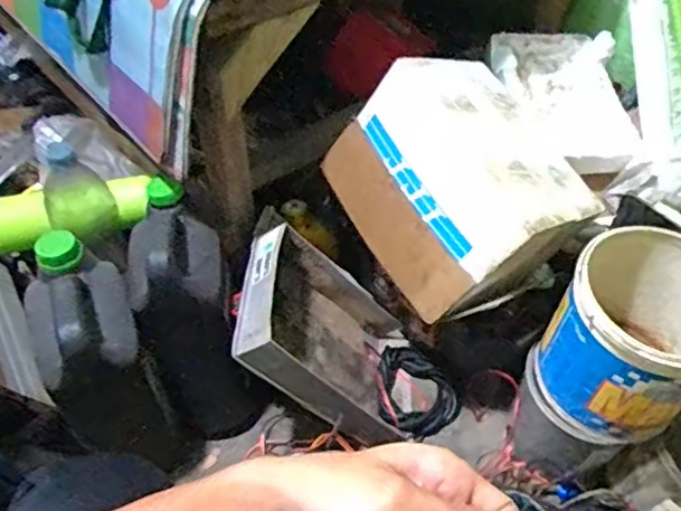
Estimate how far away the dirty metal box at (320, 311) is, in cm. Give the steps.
Edges: (240, 290), (408, 436)
True size ~ 32.2 cm
Size in pixels = sqrt((408 - 240)**2 + (436 - 290)**2) = 223 px
Focal length ~ 630 px
Depth = focal length * true size / size in pixels = 630 * 32.2 / 223 = 91.0 cm
